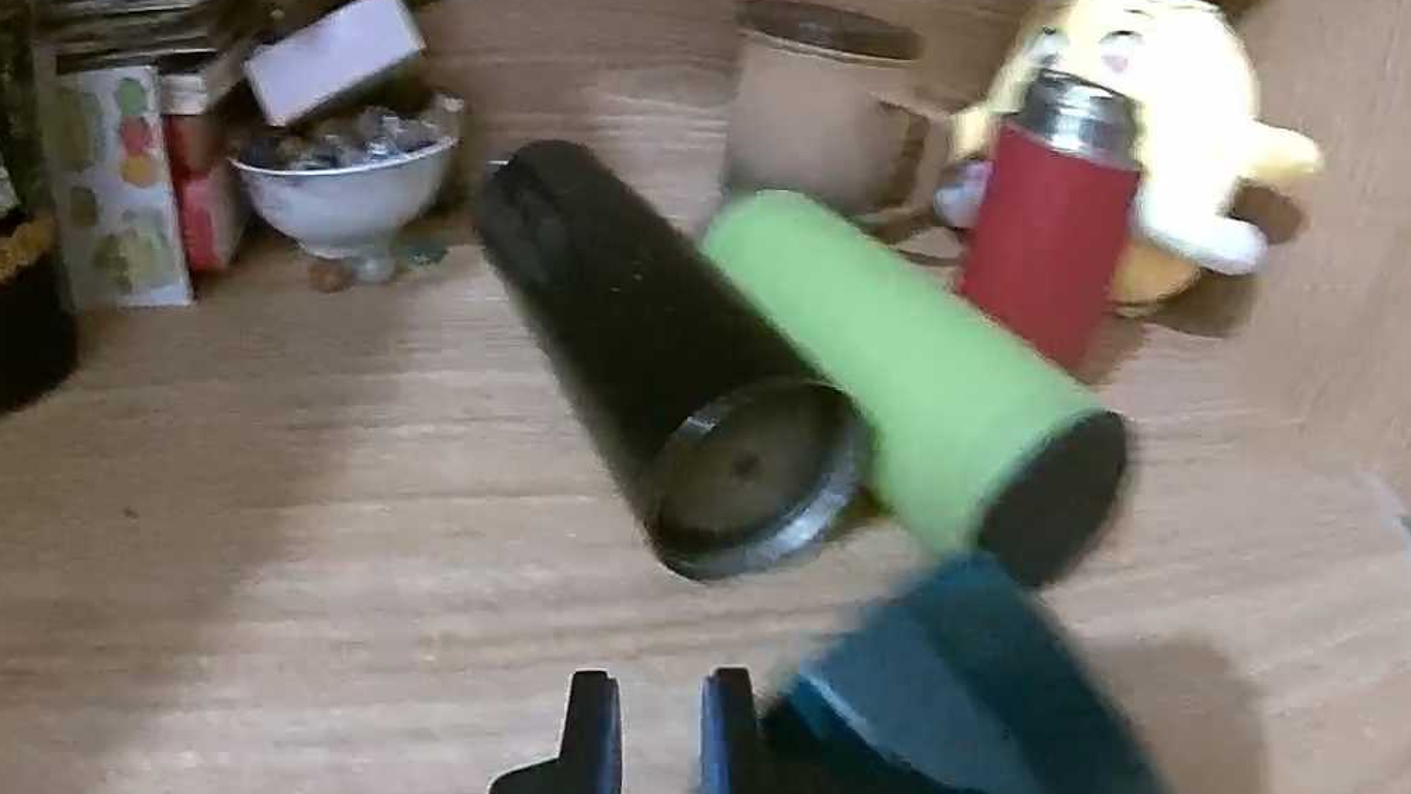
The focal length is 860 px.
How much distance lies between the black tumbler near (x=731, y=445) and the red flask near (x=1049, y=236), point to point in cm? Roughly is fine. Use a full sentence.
Measured point to point, the black tumbler near (x=731, y=445) and the red flask near (x=1049, y=236) are 15 cm apart.

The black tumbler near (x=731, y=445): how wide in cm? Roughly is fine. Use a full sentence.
A gripper closing on the black tumbler near (x=731, y=445) needs an opening of about 5 cm.

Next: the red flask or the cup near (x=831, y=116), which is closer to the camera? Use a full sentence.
Weighing the red flask against the cup near (x=831, y=116) for camera distance, the nearer is the red flask.

